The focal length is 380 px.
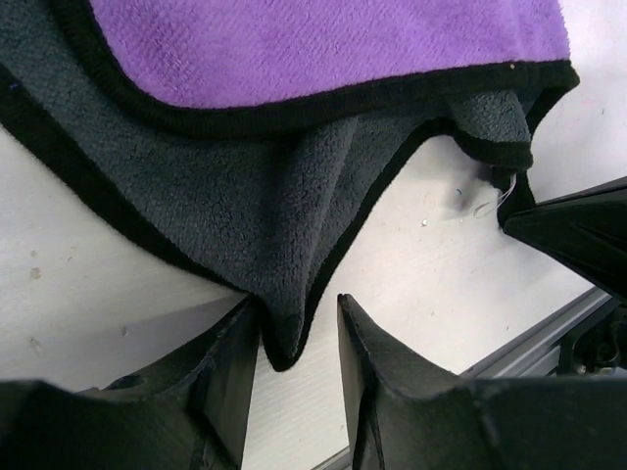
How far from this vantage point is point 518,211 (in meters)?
0.232

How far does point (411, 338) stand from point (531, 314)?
0.139 m

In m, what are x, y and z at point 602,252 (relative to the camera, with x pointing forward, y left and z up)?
(0.208, -0.156, -0.008)

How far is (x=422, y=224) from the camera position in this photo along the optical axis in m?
0.197

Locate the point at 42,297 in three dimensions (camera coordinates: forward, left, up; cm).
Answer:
(10.8, 7.9, -1.7)

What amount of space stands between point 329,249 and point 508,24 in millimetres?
100

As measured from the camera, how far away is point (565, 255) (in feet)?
0.726

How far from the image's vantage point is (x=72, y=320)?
11.4cm

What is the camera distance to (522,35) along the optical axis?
0.421 feet

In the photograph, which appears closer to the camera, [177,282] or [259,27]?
[259,27]

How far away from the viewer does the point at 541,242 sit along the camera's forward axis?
0.745 ft

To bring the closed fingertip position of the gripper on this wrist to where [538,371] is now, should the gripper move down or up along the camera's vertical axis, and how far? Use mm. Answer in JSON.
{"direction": "down", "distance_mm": 89}

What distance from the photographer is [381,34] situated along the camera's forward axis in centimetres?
11.3

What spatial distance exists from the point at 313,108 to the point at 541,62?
0.088 m

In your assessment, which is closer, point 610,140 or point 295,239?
point 295,239

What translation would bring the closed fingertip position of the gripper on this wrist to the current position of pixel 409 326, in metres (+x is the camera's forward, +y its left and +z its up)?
(0.060, -0.057, -0.024)

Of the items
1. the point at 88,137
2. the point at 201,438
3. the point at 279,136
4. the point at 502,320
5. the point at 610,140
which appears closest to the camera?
the point at 201,438

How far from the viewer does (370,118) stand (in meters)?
0.146

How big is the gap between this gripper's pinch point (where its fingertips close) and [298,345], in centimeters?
2.3

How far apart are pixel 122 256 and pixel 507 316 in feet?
0.831

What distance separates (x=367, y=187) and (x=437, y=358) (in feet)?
0.426

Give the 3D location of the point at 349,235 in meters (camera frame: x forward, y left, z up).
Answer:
(0.159, -0.012, 0.001)

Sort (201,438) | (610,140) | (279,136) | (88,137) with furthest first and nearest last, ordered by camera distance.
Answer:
(610,140)
(279,136)
(88,137)
(201,438)

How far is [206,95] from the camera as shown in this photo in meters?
0.103

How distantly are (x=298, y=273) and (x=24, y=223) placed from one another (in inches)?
3.19

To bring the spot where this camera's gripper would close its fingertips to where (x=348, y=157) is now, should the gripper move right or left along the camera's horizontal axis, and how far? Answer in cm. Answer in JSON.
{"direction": "right", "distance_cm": 1.9}
